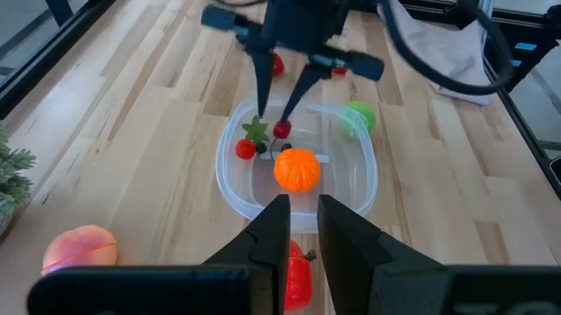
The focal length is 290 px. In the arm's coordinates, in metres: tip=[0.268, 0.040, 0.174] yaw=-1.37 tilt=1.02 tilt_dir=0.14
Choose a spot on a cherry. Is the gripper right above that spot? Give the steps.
Cherry: at (281, 131)
Spot straight below the gripper: (274, 309)
Gap right in the image ≈ 0.003 m
Gap up in the image ≈ 0.200 m
Image right, in the arm's axes = (cos(yaw), sin(yaw)) = (cos(-1.37), sin(-1.37)) = (0.199, -0.980)
Image up, in the arm's axes = (-sin(yaw), cos(yaw)) = (0.980, 0.199)
Move = gap right × image right + gap up × image up = 0.003 × (0.199, -0.980) + 0.200 × (0.980, 0.199) = (0.197, 0.037) m
Target = tip + move = (0.268, 0.040) + (0.197, 0.037) = (0.465, 0.077) m
Length of the move = √(0.197² + 0.037²) = 0.200 m
Lined up (within 0.02 m)? 0.200 ≥ 0.02, so no
